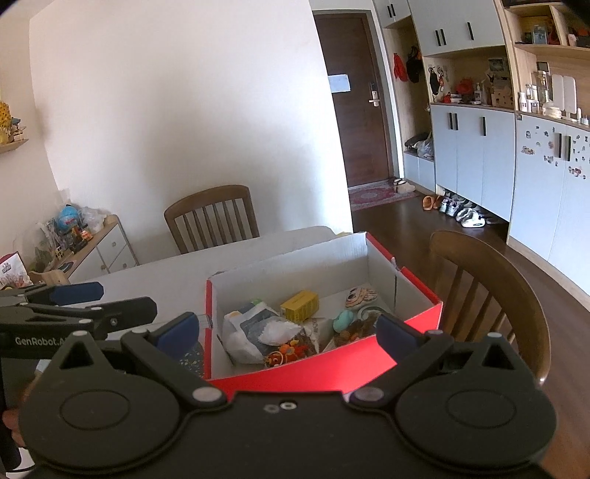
In this image, the depth of the spot at (261, 123) is roughly 3.8 ft.
The spot at (477, 172) is at a depth of 5.5 ft.
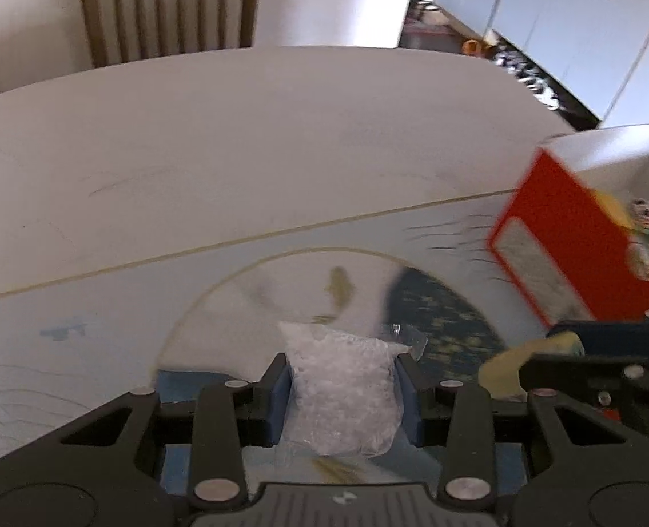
In this image, the depth of the spot at (68, 379) is roughly 0.8 ft.
The spot at (343, 70) is at a depth of 1.6 ft.
